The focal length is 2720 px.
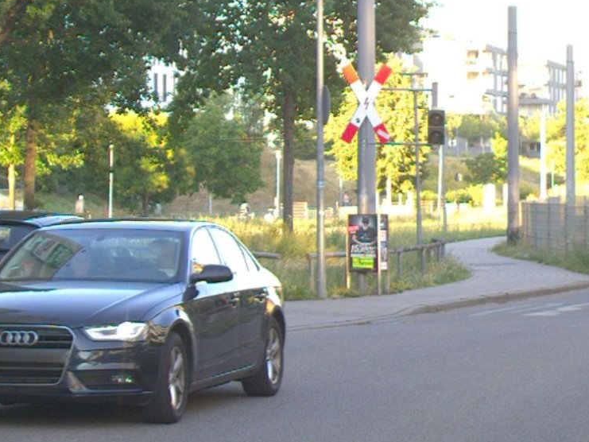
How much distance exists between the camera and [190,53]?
61.5 metres

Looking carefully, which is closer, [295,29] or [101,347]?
[101,347]

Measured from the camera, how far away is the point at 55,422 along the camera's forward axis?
18.4 metres

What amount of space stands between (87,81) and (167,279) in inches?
1353

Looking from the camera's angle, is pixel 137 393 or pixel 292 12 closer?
pixel 137 393

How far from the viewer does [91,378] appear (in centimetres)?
1877

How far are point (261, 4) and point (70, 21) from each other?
11439mm

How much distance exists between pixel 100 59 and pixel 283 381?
3083 cm

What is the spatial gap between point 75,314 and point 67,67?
34.6m

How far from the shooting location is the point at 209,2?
6031 centimetres

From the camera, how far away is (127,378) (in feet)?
61.3

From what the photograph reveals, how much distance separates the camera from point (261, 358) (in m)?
20.7

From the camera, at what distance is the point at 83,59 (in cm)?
5240

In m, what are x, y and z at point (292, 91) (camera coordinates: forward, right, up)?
(63.72, -0.05, 3.00)

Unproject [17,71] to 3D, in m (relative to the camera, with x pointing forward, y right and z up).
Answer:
(51.63, -5.26, 2.81)

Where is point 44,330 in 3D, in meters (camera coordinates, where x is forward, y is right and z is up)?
(18.84, -1.73, -0.75)

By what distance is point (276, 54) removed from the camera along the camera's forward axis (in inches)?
2450

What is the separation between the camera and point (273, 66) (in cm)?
6194

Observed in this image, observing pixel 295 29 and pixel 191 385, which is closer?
pixel 191 385

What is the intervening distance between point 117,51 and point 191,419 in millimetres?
33970

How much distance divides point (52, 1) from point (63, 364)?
31.2 metres
